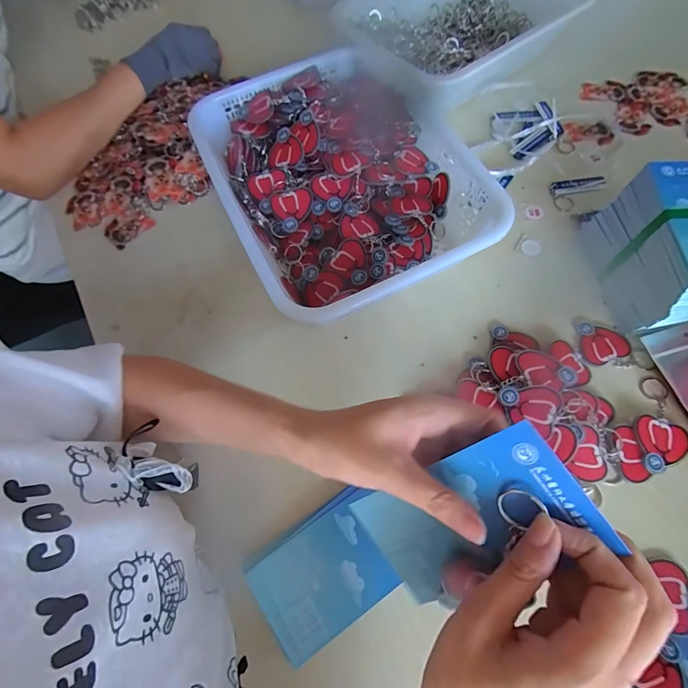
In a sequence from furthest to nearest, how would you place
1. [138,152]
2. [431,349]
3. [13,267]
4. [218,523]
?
[13,267], [138,152], [431,349], [218,523]

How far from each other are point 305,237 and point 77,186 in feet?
1.171

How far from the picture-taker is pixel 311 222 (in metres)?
0.445

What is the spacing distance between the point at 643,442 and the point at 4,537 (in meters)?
0.474

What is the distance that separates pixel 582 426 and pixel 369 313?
0.779ft

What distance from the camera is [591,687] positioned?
147mm

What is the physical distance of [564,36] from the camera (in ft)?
2.539

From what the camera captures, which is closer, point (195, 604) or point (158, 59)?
point (195, 604)

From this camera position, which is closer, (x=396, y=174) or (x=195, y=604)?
(x=195, y=604)

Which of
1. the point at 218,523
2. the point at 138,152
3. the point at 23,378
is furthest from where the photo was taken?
the point at 138,152

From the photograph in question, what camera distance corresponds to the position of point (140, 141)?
515 mm

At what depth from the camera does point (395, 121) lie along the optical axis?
17.17 inches

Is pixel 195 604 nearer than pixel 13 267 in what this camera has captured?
Yes

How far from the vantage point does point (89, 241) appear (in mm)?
497

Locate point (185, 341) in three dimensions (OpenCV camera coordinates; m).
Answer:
(-0.190, -0.003, 0.438)

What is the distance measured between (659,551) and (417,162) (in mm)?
452

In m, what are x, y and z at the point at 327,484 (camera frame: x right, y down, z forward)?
(-0.016, 0.134, 0.351)

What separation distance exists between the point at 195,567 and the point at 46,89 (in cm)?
105.4

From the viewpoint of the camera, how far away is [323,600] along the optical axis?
0.302 metres

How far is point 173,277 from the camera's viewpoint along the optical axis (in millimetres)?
467

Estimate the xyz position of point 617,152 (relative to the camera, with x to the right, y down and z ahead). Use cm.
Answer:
(37.8, -26.4, 50.6)

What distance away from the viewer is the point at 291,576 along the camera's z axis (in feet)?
1.018

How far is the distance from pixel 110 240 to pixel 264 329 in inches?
10.23
